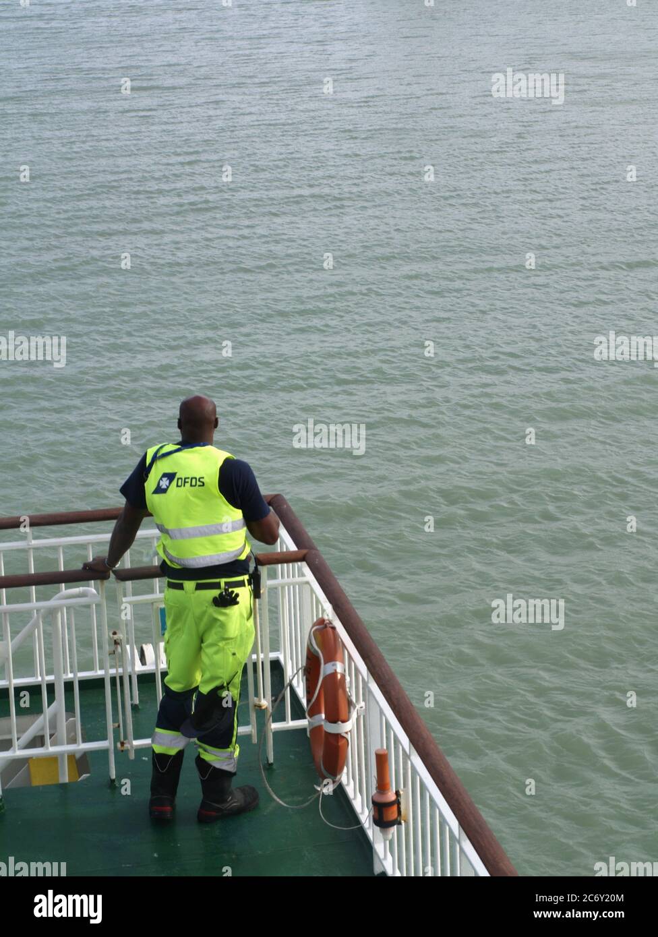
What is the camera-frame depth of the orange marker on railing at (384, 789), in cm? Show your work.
Edges: (384, 748), (387, 838)
Physical span parallel to the image plane ≈ 35.5 cm
Apparent span = √((387 − 384)² + (838 − 748)²) = 90 px
Focal length ≈ 1180 px
Distance = focal length × physical span ÷ apparent span = 1180 × 35.5 ÷ 90 = 465.4 cm
